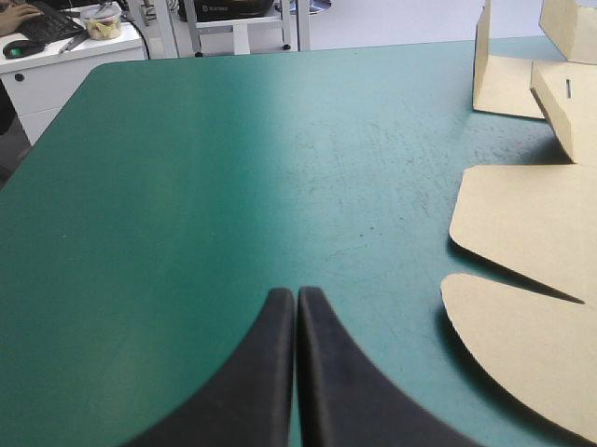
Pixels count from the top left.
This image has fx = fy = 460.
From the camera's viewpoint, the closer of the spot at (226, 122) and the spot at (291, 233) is the spot at (291, 233).
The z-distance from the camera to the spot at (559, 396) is 28cm.
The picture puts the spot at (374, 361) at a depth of 31cm.
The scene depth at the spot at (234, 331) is 33cm.
